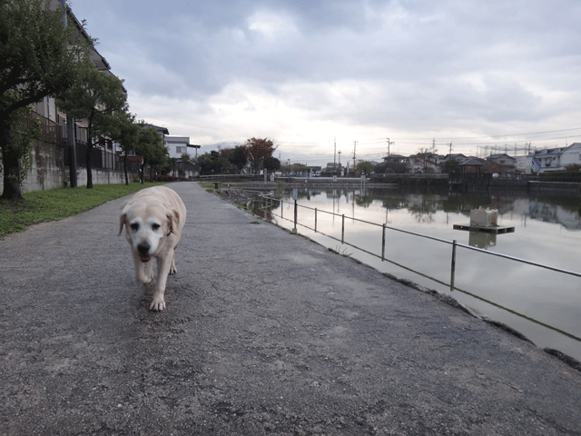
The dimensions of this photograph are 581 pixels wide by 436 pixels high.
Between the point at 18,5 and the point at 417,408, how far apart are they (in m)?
15.3

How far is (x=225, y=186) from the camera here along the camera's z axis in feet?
163

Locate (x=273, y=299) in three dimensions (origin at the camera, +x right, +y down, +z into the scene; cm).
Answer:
(-22, 105, 467)

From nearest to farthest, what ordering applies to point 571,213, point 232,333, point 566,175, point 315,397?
point 315,397, point 232,333, point 571,213, point 566,175

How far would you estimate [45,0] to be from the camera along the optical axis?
41.9ft

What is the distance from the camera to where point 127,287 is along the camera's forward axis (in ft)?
16.0

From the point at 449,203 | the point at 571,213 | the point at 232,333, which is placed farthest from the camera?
the point at 449,203

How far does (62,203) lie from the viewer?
15.0 meters

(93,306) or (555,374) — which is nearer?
(555,374)

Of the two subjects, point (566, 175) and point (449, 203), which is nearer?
point (449, 203)

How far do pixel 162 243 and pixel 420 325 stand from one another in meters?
2.97

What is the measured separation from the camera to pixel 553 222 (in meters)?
22.6

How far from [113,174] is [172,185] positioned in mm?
8909

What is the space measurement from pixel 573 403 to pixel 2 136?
53.3 feet

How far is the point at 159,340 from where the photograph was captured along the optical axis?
11.0ft

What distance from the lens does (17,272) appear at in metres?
5.50

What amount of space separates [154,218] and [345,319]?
2.33 metres

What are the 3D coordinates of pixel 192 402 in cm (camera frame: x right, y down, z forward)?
(-67, 126, 246)

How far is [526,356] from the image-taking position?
3.33 m

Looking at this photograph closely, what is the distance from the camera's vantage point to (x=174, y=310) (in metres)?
4.13

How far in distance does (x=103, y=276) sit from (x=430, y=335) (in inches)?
181

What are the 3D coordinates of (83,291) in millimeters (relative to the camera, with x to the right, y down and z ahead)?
(-2708, 954, 4699)

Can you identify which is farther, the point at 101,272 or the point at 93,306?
the point at 101,272
